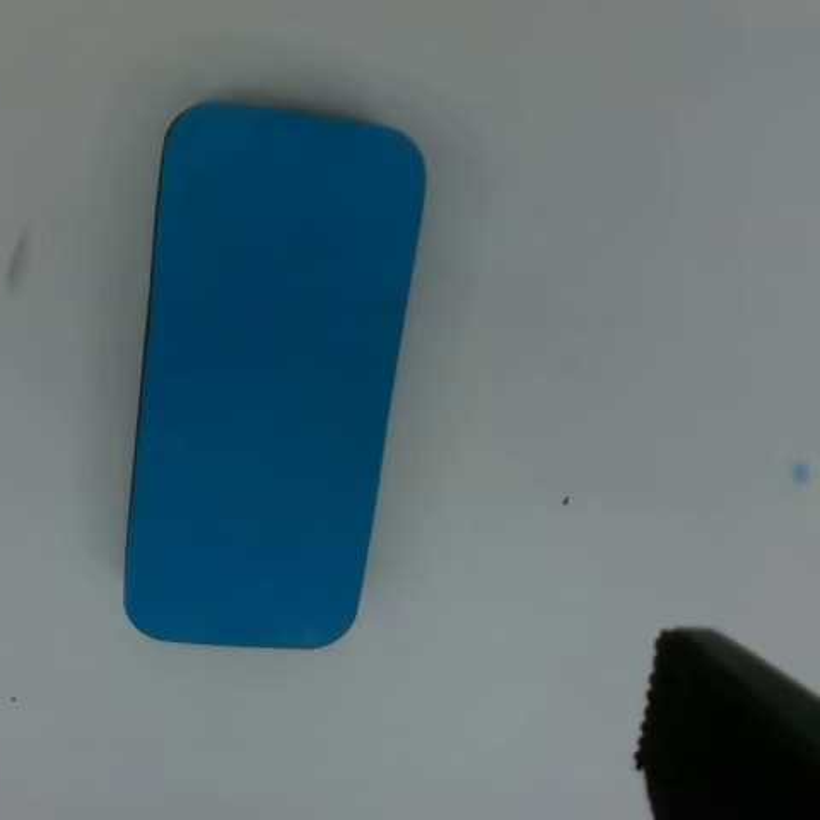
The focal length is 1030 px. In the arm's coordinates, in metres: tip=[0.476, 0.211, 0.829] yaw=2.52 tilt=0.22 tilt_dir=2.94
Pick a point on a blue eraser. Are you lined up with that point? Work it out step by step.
Blue eraser: at (274, 378)
Where the gripper would land: (214, 448)
Error right in the image ≈ 0.012 m
Error up in the image ≈ 0.012 m
Image right, in the arm's axes = (cos(yaw), sin(yaw)) = (cos(2.52), sin(2.52)) = (-0.813, 0.582)
Image up, in the arm's axes = (-sin(yaw), cos(yaw)) = (-0.582, -0.813)
Move = error right × image right + error up × image up = 0.012 × (-0.813, 0.582) + 0.012 × (-0.582, -0.813) = (-0.017, -0.003) m
New position = tip + move = (0.476, 0.211) + (-0.017, -0.003) = (0.459, 0.208) m
Length of the move = √((-0.017)² + (-0.003)²) = 0.017 m
Lined up (within 0.02 m)? 0.017 < 0.02, so yes
